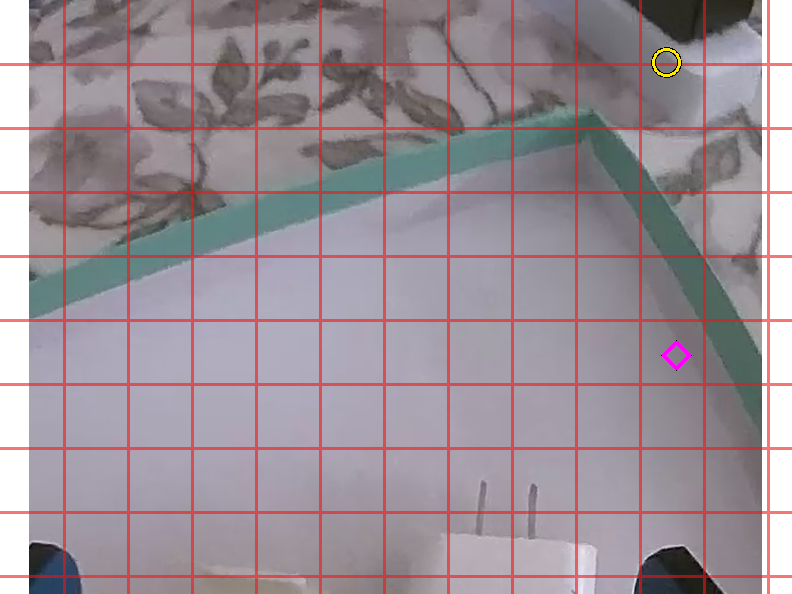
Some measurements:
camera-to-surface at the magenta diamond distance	18.4 cm
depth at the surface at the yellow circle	22.5 cm
